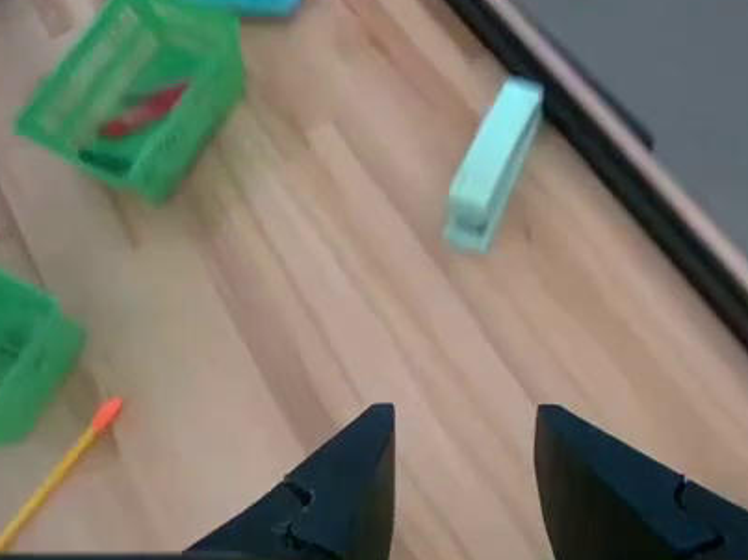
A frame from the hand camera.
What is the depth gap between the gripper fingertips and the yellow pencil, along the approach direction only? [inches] 10.8
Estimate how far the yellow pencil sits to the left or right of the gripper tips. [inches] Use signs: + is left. +8.8
